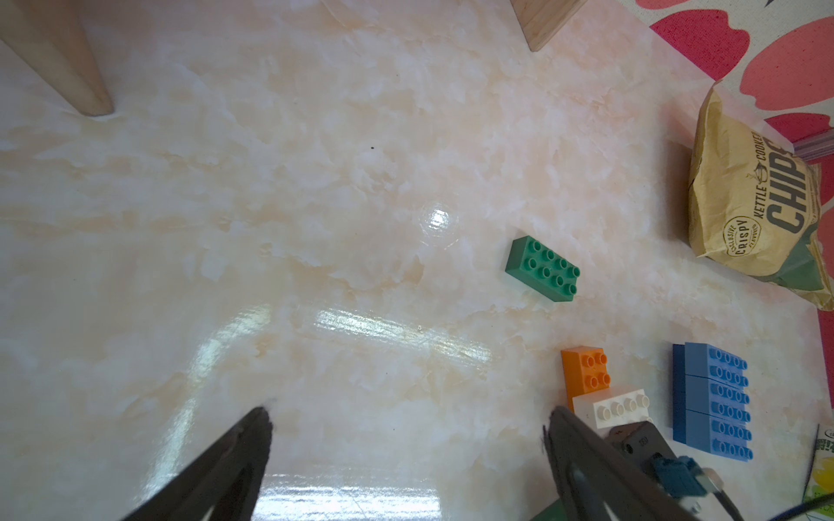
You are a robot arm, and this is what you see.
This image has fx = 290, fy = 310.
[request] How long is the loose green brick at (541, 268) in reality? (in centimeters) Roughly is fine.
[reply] about 7 cm
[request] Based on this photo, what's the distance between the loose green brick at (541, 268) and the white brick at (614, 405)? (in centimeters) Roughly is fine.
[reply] about 12 cm
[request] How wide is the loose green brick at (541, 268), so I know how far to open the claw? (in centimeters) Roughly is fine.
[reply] about 4 cm
